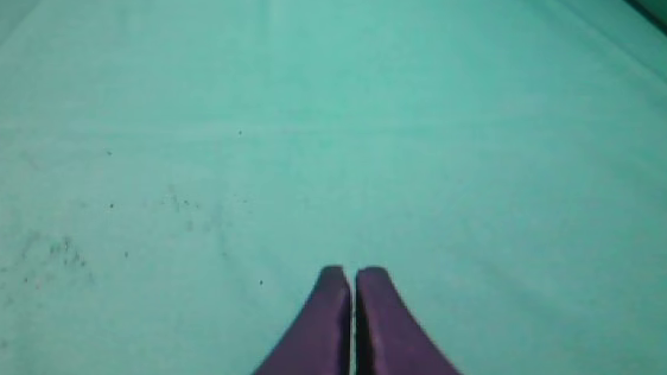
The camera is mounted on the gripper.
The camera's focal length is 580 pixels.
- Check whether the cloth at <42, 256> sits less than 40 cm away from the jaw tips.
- yes
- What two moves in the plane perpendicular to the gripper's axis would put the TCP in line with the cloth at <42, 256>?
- left 16.4 cm, down 12.0 cm
